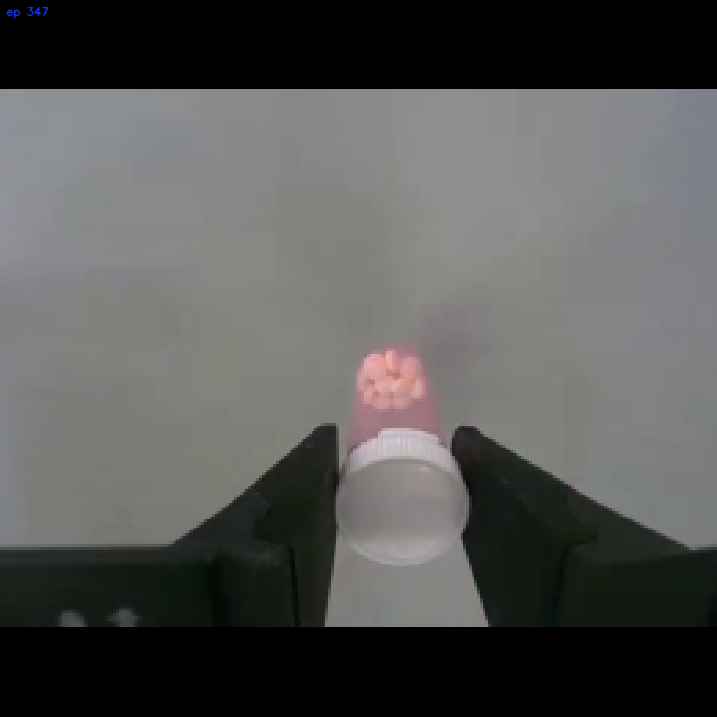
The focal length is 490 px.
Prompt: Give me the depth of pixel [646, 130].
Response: about 15.6 cm

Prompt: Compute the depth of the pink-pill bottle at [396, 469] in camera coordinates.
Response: about 8.8 cm

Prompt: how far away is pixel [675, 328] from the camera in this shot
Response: about 17.0 cm

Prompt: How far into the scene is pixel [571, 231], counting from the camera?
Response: about 16.2 cm

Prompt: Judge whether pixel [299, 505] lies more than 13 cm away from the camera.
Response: no

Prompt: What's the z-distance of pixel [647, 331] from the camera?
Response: about 17.0 cm

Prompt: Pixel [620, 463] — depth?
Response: about 18.0 cm

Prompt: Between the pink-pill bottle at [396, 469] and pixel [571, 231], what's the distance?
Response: about 11.6 cm

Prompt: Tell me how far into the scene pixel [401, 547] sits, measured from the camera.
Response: about 9.2 cm

